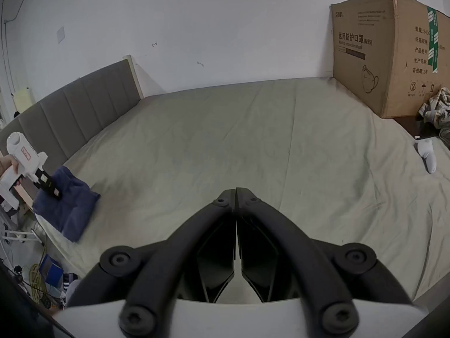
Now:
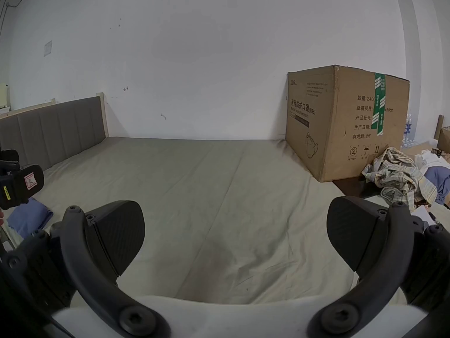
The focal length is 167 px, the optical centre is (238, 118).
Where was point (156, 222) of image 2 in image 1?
[220, 174]
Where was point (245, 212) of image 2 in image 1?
[318, 150]
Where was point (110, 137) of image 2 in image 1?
[146, 97]
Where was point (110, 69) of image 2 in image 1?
[133, 29]
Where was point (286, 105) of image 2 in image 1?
[332, 39]
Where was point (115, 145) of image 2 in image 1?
[153, 103]
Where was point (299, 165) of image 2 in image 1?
[357, 101]
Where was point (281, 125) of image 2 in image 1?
[328, 61]
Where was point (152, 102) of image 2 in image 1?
[186, 51]
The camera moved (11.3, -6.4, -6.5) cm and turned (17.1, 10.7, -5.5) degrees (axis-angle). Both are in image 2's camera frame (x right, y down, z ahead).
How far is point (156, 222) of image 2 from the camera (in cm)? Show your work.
Same point in image 1: (220, 174)
Lens distortion: too large to triangulate
Estimated depth ≈ 41.1 cm
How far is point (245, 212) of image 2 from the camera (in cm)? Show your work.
Same point in image 1: (318, 150)
Lens distortion: too large to triangulate
Estimated depth ≈ 48.9 cm
